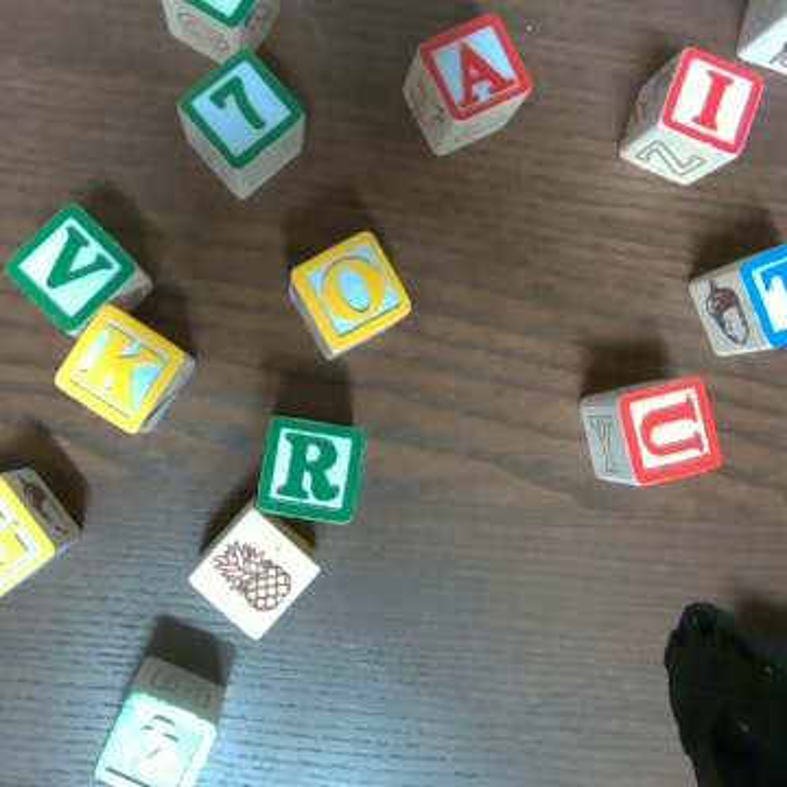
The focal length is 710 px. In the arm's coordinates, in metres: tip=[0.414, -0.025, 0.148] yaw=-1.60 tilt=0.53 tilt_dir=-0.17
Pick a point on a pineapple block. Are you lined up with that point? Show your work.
Pineapple block: at (259, 567)
Spot straight below the gripper: (284, 530)
Offset right in the image ≈ -0.008 m
Offset up in the image ≈ -0.011 m
Image right, in the arm's axes = (cos(yaw), sin(yaw)) = (cos(-1.60), sin(-1.60)) = (-0.029, -1.000)
Image up, in the arm's axes = (-sin(yaw), cos(yaw)) = (1.000, -0.029)
Move = offset right · image right + offset up · image up = -0.008 · (-0.029, -1.000) + (-0.011) · (1.000, -0.029) = (-0.011, 0.008) m
New position = tip + move = (0.414, -0.025) + (-0.011, 0.008) = (0.403, -0.017) m
Length of the move = √((-0.011)² + 0.008²) = 0.014 m
Lined up (within 0.02 m)? 0.014 < 0.02, so yes
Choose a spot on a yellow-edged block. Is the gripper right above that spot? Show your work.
Yellow-edged block: at (123, 372)
Spot straight below the gripper: (284, 530)
Offset right in the image ≈ -0.050 m
Offset up in the image ≈ 0.048 m
Image right, in the arm's axes = (cos(yaw), sin(yaw)) = (cos(-1.60), sin(-1.60)) = (-0.029, -1.000)
Image up, in the arm's axes = (-sin(yaw), cos(yaw)) = (1.000, -0.029)
Move = offset right · image right + offset up · image up = -0.050 · (-0.029, -1.000) + 0.048 · (1.000, -0.029) = (0.049, 0.049) m
New position = tip + move = (0.414, -0.025) + (0.049, 0.049) = (0.463, 0.024) m
Length of the move = √(0.049² + 0.049²) = 0.069 m
Lined up (within 0.02 m)? 0.069 ≥ 0.02, so no
